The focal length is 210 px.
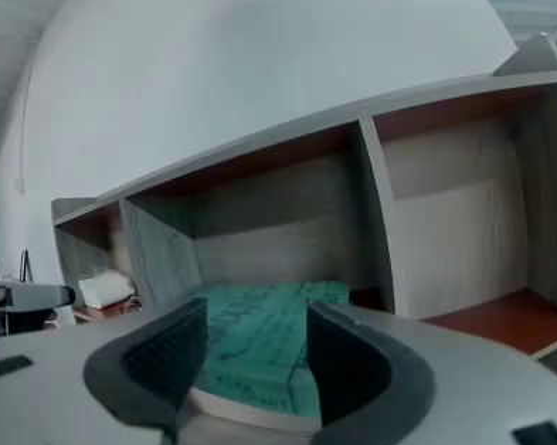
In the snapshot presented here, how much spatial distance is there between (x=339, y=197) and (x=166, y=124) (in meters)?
0.357

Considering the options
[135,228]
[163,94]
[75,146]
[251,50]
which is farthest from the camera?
[75,146]

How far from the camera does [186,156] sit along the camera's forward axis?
0.361 m

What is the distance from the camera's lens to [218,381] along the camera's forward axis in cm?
14.8

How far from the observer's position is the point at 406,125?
203 millimetres

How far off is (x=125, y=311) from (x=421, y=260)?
512 millimetres

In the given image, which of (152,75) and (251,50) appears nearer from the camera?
(251,50)

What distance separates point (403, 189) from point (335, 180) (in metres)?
0.094

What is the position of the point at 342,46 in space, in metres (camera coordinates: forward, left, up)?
(0.263, -0.106, 0.268)

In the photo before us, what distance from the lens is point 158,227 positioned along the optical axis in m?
0.302

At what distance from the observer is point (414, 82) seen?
246 mm

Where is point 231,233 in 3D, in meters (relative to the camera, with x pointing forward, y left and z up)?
(0.353, 0.078, -0.019)

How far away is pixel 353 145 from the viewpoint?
23.2 cm

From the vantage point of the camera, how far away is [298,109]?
0.297m

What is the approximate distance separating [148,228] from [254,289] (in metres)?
0.183

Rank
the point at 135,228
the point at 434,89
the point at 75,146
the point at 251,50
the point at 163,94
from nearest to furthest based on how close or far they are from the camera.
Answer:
1. the point at 434,89
2. the point at 135,228
3. the point at 251,50
4. the point at 163,94
5. the point at 75,146

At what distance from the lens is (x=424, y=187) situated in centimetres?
26.4

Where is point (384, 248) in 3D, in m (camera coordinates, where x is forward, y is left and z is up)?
(0.188, -0.097, -0.025)

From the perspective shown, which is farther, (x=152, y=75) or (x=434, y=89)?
(x=152, y=75)

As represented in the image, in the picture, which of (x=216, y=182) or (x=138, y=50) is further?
(x=138, y=50)

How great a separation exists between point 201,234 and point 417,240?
0.343 meters

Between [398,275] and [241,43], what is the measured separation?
42.1 cm

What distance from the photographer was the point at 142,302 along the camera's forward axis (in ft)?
0.856
